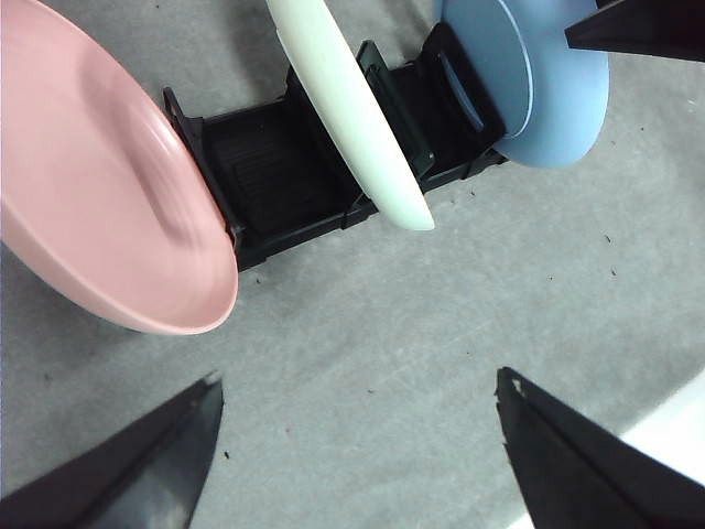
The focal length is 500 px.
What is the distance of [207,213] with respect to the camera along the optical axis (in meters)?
0.345

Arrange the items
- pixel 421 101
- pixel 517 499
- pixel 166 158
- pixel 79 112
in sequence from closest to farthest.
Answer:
pixel 79 112 → pixel 166 158 → pixel 517 499 → pixel 421 101

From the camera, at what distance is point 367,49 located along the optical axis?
38.7 centimetres

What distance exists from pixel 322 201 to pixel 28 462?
26.4cm

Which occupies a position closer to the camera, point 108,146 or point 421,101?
point 108,146

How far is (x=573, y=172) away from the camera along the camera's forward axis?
1.691 feet

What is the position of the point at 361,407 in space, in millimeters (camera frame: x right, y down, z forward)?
(1, 108, 379)

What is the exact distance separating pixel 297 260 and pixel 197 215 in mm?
86

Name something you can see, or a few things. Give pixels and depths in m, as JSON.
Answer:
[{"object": "rack", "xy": [282, 177], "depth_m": 0.405}, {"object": "pink plate", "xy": [106, 182], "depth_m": 0.306}]

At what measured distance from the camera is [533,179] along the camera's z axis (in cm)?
49.6

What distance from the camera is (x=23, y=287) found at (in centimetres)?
33.0

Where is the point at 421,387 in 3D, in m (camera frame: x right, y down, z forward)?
(0.048, 0.097, 0.398)

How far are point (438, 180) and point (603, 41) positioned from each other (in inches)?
6.86

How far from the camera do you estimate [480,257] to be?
45.1cm

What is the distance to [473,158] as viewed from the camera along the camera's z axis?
443mm

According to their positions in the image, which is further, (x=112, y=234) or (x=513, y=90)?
(x=513, y=90)

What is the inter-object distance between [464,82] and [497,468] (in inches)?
12.47

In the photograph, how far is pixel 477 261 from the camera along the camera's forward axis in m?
0.448
